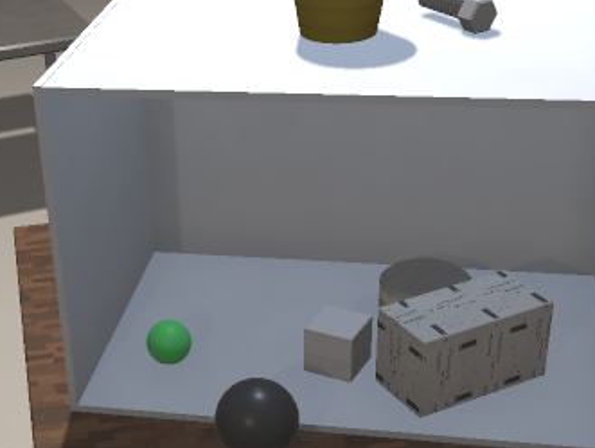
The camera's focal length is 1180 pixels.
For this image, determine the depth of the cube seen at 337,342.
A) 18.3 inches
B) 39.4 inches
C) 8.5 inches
B
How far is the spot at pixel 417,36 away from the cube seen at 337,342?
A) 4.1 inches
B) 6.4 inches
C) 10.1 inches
C
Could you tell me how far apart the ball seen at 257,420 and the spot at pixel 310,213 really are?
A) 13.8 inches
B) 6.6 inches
A
